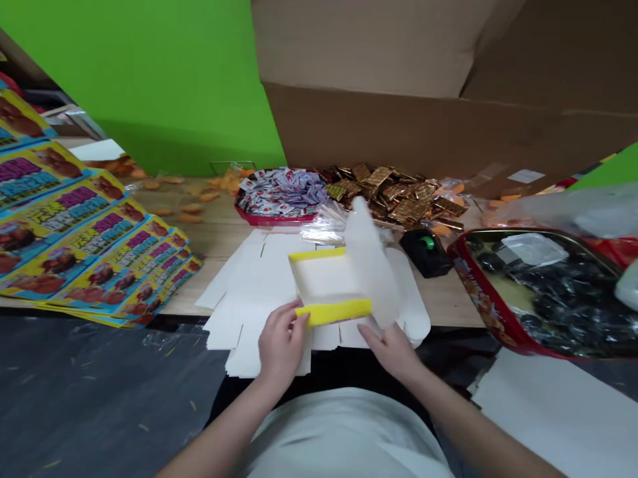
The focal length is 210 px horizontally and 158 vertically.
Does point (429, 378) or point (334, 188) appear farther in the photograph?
point (334, 188)

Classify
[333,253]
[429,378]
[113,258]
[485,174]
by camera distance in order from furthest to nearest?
[485,174]
[333,253]
[113,258]
[429,378]

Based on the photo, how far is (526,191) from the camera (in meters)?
0.628

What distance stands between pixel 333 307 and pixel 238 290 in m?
0.228

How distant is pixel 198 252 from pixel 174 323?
757 millimetres

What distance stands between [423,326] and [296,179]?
2.020 ft

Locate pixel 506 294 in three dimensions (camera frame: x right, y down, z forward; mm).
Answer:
(454, 178, 477)

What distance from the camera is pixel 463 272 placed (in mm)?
482

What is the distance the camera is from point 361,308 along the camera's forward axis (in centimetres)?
35.7

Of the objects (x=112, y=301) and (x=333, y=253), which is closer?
(x=112, y=301)

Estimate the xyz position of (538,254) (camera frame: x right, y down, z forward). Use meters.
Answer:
(0.554, 0.050, 0.495)

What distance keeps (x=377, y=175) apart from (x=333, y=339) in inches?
22.07

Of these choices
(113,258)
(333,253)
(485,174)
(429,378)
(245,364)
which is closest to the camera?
(429,378)

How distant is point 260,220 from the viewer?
59.1 centimetres

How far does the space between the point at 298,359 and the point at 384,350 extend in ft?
0.414

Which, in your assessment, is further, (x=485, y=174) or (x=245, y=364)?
(x=485, y=174)

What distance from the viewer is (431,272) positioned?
0.466 meters

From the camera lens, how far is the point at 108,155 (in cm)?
70.6

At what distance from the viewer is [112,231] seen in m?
0.325

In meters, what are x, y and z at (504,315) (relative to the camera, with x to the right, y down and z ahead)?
(0.346, 0.189, 0.367)

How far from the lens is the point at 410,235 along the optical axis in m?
0.534

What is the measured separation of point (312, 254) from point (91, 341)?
140.9 cm

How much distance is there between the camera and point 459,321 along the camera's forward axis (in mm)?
416
